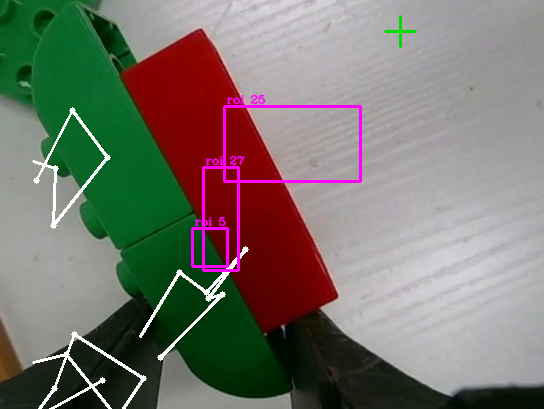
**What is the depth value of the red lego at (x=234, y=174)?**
4.3 inches.

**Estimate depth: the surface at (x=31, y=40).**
6.1 inches.

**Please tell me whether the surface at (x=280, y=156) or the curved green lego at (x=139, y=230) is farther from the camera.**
The surface at (x=280, y=156).

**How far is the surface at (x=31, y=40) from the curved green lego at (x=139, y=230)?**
3.1 inches.

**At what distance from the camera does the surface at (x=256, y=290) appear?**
4.4 inches.

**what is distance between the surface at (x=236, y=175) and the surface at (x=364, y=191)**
2.8 inches.

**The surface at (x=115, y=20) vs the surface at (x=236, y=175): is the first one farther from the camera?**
Yes.

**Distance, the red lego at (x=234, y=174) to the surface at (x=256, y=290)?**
1.0 inches.

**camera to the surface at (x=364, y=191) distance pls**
6.7 inches.

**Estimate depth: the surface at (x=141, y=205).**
4.3 inches.

